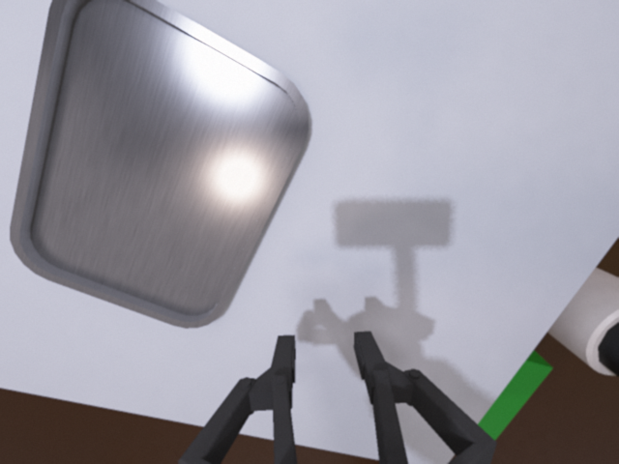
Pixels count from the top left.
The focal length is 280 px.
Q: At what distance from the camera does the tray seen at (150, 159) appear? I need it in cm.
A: Approximately 20.5 centimetres
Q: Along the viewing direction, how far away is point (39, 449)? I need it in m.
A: Approximately 1.472 metres
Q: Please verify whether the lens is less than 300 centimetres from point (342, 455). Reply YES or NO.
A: YES
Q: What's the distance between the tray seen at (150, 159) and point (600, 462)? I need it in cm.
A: Approximately 282.4 centimetres
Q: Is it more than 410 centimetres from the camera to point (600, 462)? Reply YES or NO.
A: NO
